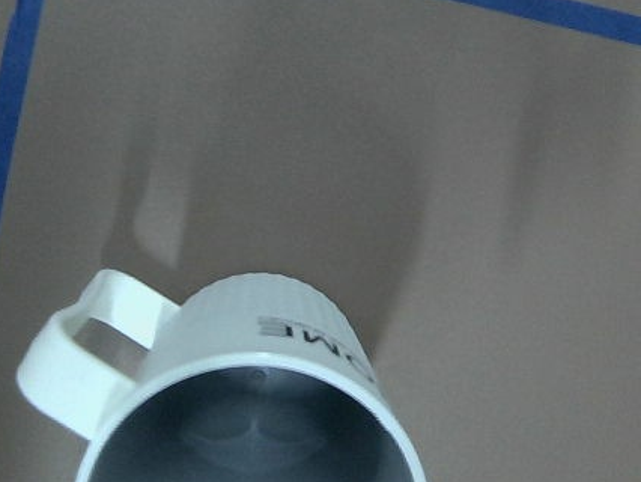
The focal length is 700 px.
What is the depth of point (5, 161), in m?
0.245
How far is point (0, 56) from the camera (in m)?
0.242
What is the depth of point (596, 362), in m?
0.265
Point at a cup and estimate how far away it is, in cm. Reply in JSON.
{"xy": [252, 434], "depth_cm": 25.0}
